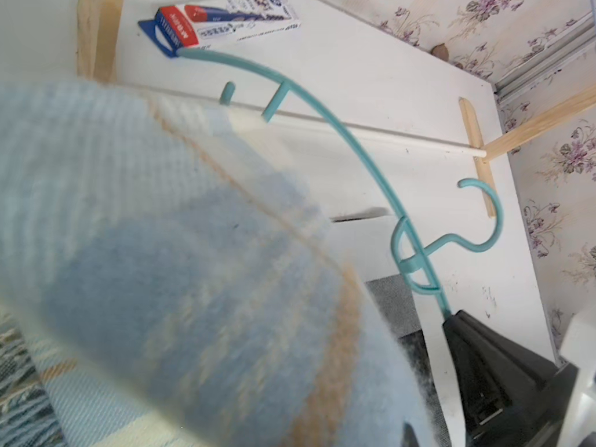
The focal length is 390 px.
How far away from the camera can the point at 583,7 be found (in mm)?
646

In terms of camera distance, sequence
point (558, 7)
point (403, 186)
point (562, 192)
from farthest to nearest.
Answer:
1. point (562, 192)
2. point (558, 7)
3. point (403, 186)

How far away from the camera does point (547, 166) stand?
0.755 m

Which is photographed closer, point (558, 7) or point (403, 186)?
point (403, 186)

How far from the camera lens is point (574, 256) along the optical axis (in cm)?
69.4

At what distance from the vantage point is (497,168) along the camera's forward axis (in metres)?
0.710

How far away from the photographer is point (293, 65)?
54.4 centimetres

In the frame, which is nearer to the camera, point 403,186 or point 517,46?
point 403,186

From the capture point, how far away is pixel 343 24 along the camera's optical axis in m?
0.615

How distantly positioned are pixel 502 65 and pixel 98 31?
0.783 metres

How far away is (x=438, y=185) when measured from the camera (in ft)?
2.016

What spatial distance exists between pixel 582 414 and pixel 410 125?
1.664 feet

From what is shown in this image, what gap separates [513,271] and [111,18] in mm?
654

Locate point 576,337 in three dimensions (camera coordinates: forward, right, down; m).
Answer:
(0.182, 0.148, 0.058)

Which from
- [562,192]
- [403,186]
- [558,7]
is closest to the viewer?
[403,186]

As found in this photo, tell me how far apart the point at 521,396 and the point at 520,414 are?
11 millimetres

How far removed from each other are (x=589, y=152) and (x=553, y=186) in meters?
0.095

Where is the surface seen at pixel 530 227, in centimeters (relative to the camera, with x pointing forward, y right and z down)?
(78.2, 51.7, 0.9)

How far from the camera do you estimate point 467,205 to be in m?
0.635

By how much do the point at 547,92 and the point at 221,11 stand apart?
688 millimetres

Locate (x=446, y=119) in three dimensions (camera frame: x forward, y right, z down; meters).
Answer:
(0.676, 0.273, -0.180)

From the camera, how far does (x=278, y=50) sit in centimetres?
53.9

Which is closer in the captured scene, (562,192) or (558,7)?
(558,7)
